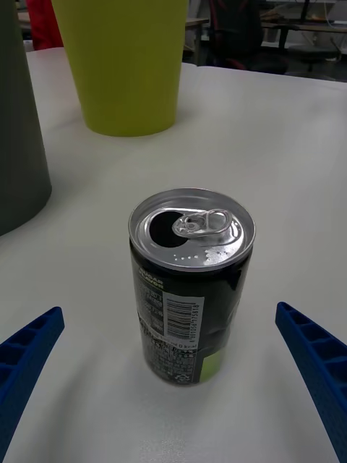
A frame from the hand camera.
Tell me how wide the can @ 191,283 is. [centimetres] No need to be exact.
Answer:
About 5 centimetres across.
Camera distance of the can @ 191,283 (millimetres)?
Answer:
About 103 millimetres from the camera.
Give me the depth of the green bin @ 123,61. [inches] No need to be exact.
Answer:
Close to 15 inches.
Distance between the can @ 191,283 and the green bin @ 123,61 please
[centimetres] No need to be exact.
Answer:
37 centimetres
